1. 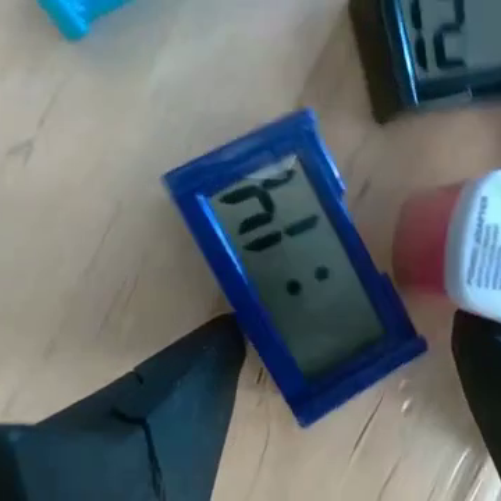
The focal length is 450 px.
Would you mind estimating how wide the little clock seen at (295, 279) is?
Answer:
30 mm
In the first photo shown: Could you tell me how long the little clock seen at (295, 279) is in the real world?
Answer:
59 mm
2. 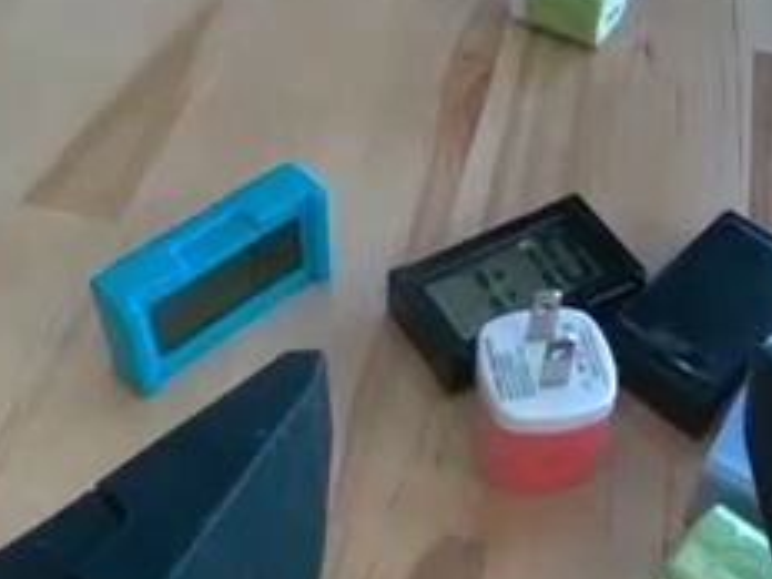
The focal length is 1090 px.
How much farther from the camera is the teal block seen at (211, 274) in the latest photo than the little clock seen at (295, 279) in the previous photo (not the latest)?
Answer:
176 mm
